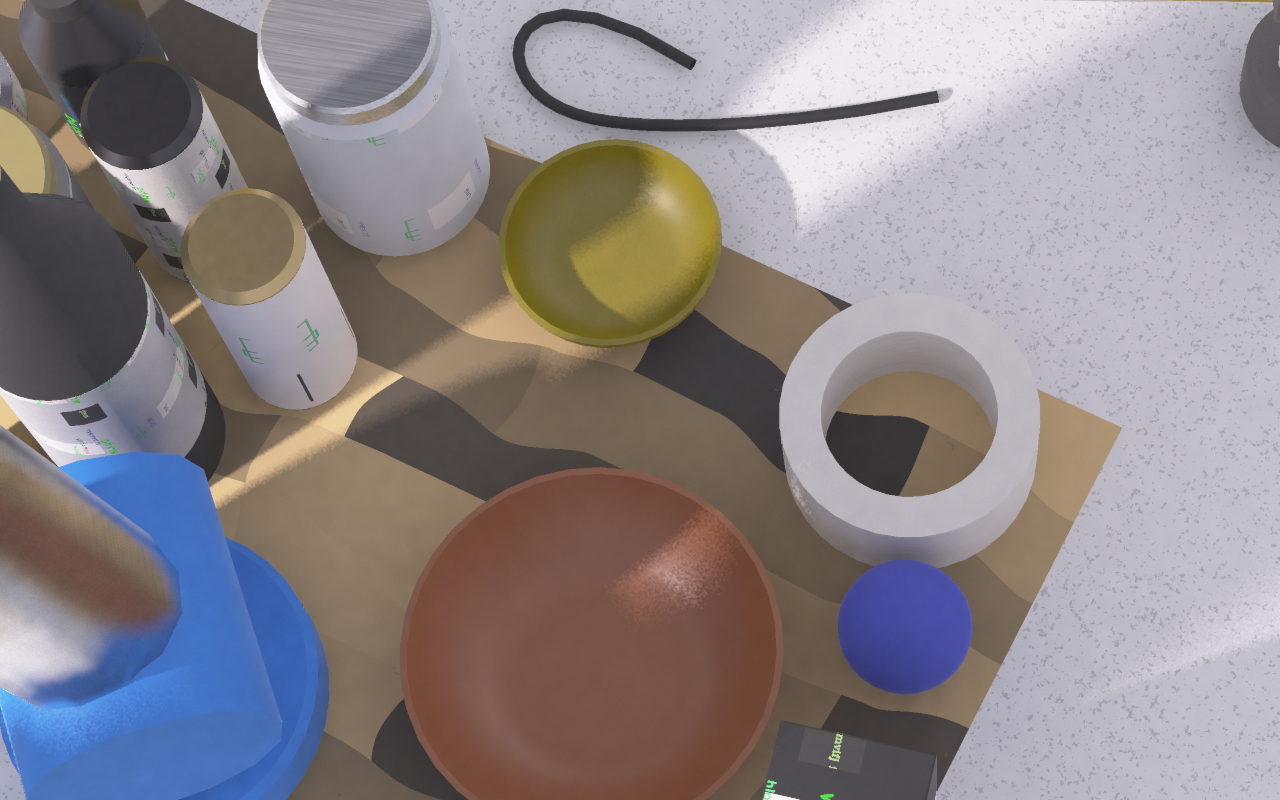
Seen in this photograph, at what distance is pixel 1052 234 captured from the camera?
1.411 m

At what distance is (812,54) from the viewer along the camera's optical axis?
1.453 meters

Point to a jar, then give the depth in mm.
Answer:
[376,118], 1305 mm

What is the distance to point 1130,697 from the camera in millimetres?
1332

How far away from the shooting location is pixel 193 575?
49.16 inches

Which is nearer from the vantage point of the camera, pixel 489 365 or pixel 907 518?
pixel 907 518

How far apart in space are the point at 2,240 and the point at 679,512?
33.1 cm

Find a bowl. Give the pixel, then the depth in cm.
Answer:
(591, 643), 135.8 cm

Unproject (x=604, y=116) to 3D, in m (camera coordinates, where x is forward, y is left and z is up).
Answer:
(1.445, 0.017, 0.132)

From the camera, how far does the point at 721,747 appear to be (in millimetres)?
1318

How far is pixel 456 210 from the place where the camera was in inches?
55.56

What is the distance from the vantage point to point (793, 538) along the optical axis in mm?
1371

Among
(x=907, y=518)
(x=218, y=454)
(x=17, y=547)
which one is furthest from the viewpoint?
(x=218, y=454)

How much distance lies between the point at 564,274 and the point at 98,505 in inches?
12.27

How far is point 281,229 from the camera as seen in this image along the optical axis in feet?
4.255

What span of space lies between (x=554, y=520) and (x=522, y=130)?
0.201m

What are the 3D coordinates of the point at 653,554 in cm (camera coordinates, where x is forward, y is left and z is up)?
(136.2, -0.6, -6.8)

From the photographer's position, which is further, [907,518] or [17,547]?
[907,518]

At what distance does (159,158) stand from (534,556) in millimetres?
237
